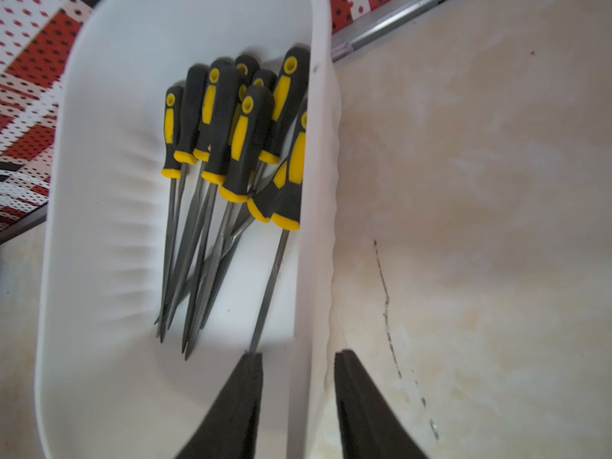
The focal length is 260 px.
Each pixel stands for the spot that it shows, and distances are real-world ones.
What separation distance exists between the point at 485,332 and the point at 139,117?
23.3 cm

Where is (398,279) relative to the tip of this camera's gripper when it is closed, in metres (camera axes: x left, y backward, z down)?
(-0.053, -0.042, -0.026)

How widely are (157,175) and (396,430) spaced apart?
200mm

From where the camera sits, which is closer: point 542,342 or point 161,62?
point 542,342

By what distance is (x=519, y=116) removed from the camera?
0.12 m

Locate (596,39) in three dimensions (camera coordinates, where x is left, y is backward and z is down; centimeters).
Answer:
(-12.2, -11.5, -7.5)

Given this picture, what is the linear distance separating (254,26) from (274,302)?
0.15 metres

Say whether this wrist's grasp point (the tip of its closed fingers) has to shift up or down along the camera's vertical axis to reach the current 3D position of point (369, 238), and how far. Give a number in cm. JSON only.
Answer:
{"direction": "up", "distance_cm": 4.6}

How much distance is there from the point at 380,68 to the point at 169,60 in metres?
0.13

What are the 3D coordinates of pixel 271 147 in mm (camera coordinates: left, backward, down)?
(20, -150, -45)

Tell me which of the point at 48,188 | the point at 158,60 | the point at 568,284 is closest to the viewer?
the point at 568,284

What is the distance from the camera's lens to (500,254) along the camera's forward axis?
122 millimetres

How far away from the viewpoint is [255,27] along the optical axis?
140mm

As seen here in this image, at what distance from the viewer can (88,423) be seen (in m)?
0.14

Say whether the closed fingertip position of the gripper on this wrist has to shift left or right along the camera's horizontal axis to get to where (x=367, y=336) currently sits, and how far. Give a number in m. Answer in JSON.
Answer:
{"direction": "right", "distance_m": 0.037}

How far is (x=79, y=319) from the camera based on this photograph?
0.15 meters

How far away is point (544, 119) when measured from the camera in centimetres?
12.0

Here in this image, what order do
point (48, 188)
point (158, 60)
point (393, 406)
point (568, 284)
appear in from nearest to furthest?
point (568, 284) < point (393, 406) < point (158, 60) < point (48, 188)

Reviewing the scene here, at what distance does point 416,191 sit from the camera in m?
0.14

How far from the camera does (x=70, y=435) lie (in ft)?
0.45

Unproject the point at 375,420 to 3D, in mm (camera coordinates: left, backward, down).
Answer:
(-17, -66, 45)

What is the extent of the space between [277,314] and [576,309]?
138 millimetres

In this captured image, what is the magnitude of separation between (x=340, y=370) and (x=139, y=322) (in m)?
0.16

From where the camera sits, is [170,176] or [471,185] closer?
[471,185]

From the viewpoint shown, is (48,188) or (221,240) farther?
(48,188)

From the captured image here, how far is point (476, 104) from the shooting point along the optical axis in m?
0.13

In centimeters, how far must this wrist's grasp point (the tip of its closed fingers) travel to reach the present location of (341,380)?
1.9
